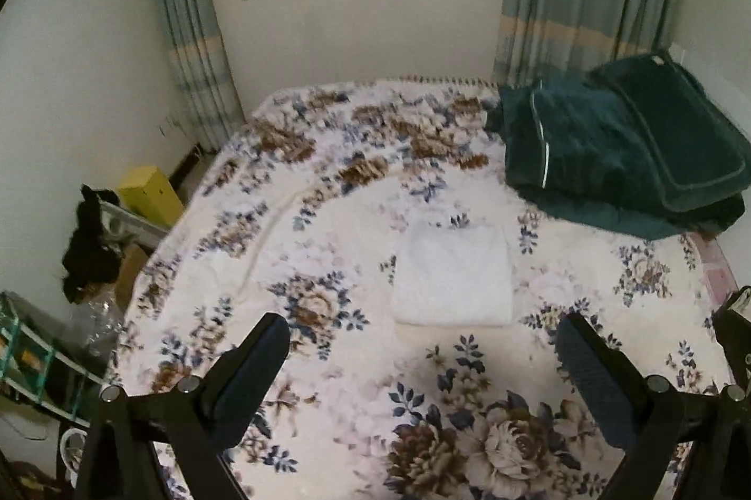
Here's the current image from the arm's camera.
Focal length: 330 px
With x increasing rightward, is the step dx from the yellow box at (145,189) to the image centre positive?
yes
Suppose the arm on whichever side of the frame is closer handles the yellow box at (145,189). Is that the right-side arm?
no
